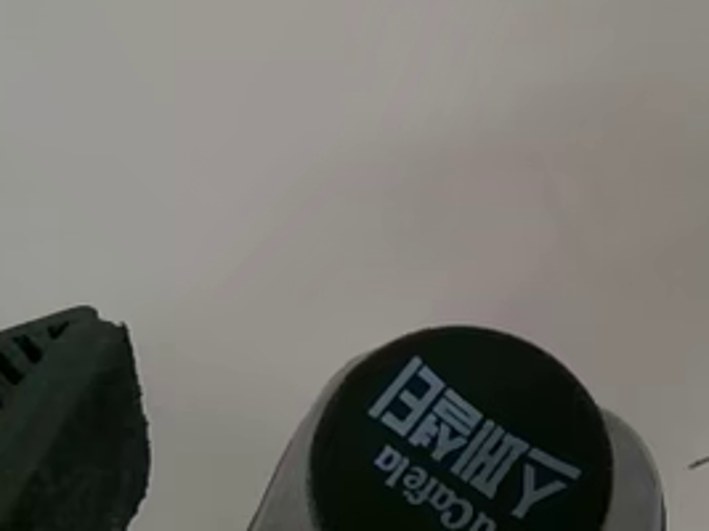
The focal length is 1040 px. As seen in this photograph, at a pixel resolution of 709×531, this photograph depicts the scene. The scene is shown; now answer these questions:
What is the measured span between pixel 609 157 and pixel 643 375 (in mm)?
78

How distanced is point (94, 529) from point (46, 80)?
0.279 metres

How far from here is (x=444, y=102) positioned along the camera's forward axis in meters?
0.353

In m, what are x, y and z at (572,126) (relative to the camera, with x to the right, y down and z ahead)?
(0.074, -0.048, 0.346)

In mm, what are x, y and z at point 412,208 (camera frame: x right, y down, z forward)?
(20, -19, 335)

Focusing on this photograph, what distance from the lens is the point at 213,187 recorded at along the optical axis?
1.126 ft

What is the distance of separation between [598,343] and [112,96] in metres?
0.181

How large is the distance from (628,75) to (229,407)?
0.574 feet

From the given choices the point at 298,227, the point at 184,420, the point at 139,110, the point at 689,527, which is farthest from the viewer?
the point at 139,110

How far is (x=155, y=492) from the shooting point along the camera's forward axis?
300 millimetres

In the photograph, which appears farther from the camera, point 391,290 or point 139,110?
point 139,110

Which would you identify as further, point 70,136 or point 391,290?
point 70,136

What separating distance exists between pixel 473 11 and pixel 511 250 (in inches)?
3.82

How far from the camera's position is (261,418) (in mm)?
308

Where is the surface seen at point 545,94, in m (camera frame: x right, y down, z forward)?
(0.066, -0.059, 0.352)

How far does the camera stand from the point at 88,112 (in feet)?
1.178

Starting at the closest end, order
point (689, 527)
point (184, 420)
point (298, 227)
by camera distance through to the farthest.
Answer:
point (689, 527) → point (184, 420) → point (298, 227)

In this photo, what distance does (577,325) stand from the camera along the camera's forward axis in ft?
1.029

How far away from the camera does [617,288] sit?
1.044 ft

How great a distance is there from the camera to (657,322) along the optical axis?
0.312 m

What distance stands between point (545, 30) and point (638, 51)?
3.4 cm

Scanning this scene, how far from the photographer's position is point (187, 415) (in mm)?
309
